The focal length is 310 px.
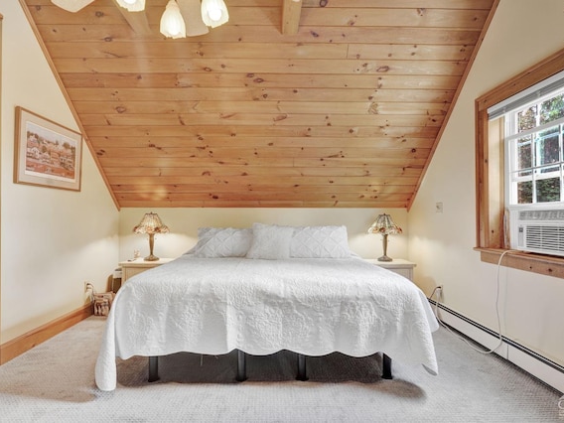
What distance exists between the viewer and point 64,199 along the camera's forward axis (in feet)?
8.91

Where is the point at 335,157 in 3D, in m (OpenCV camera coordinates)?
(0.54, -0.55, 3.19)

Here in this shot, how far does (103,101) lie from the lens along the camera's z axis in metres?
2.74

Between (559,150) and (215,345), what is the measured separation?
234 cm

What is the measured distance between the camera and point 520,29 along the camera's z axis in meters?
2.05

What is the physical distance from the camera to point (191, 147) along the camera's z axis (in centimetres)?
307

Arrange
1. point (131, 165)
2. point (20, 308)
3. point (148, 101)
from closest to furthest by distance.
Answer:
point (20, 308)
point (148, 101)
point (131, 165)

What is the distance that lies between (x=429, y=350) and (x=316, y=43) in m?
2.24

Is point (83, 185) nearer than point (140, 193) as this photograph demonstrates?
Yes

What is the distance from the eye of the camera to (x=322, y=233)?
122 inches

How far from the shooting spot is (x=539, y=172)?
207 centimetres

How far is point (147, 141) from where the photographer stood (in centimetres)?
302

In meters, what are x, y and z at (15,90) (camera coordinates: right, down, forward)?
(-1.88, -0.85, 2.19)

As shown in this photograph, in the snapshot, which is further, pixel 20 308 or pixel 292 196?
pixel 292 196

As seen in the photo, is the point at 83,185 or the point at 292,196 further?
the point at 292,196

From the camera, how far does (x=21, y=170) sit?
2222mm

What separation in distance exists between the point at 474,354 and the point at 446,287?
77cm

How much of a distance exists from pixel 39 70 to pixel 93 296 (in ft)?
6.82

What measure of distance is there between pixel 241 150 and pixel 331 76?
3.53ft

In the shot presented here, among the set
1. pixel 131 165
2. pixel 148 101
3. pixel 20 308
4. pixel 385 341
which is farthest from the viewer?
pixel 131 165

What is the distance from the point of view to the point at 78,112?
9.21ft

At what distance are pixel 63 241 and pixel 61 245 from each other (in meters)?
0.04

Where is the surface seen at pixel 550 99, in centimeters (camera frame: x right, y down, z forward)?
(166, -69, 198)
